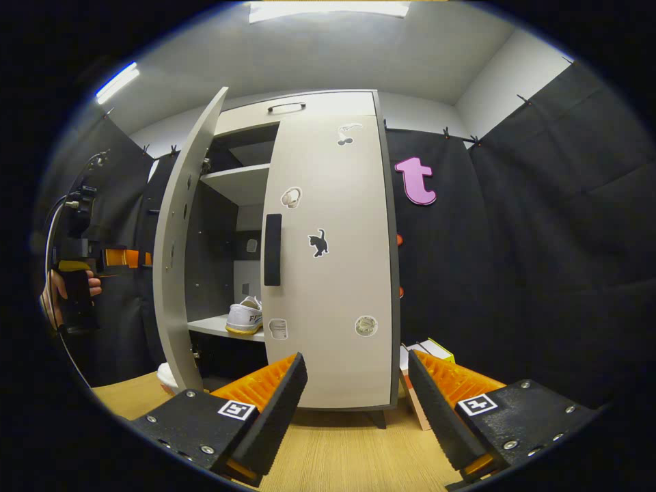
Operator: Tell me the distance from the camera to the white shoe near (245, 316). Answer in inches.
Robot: It's 17.6 inches away.
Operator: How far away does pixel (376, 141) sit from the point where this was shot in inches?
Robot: Its depth is about 18.0 inches.
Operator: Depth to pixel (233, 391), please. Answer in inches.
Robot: 3.3 inches or so.
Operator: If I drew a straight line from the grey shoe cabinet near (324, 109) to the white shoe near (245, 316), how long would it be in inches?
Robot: It's about 25.3 inches.
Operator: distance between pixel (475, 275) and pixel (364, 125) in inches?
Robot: ~31.2 inches
